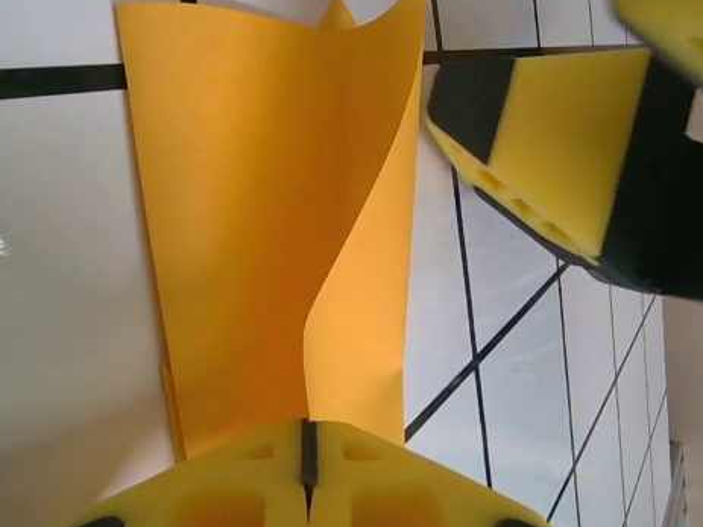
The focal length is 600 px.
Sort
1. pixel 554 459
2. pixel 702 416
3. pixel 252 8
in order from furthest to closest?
1. pixel 702 416
2. pixel 554 459
3. pixel 252 8

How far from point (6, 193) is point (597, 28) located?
35.4 centimetres

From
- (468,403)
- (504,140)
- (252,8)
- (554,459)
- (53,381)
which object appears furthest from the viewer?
(554,459)

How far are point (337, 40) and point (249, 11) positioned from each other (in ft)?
0.069

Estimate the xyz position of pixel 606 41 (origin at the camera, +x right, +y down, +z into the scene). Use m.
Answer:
(0.155, -0.135, 0.370)

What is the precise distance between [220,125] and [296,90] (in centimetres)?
2.2

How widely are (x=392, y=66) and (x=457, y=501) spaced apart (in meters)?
0.083

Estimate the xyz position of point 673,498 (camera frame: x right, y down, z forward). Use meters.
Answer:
(0.305, 0.223, 0.607)

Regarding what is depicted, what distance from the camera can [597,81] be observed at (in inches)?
6.34

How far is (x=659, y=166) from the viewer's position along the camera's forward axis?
167 mm

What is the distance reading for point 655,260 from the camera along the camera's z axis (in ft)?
0.556

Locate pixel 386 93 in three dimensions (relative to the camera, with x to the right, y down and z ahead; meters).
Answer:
(0.007, -0.034, 0.120)

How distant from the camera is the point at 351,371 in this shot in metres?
0.120

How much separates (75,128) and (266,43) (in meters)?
0.045

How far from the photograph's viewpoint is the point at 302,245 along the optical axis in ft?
0.400

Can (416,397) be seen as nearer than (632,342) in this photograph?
Yes

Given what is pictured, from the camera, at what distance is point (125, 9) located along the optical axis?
9.0 centimetres

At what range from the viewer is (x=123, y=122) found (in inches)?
3.59

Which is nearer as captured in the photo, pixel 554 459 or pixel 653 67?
pixel 653 67

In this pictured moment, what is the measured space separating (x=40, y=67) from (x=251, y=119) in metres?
0.041

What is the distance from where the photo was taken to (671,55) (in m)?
0.076

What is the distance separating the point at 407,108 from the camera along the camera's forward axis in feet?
0.384
